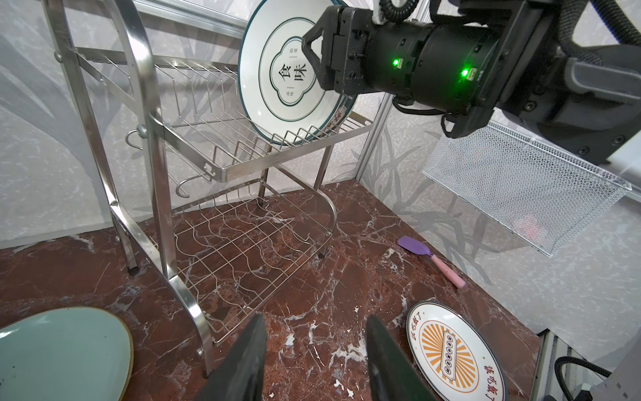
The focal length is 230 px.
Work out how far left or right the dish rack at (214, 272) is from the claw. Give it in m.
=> left by 0.190 m
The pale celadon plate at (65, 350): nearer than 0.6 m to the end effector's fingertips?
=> yep
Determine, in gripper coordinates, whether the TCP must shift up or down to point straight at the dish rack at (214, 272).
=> down
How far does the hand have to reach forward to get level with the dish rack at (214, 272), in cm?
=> about 25.8 cm
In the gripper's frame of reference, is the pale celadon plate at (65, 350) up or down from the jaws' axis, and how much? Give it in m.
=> down by 0.217 m
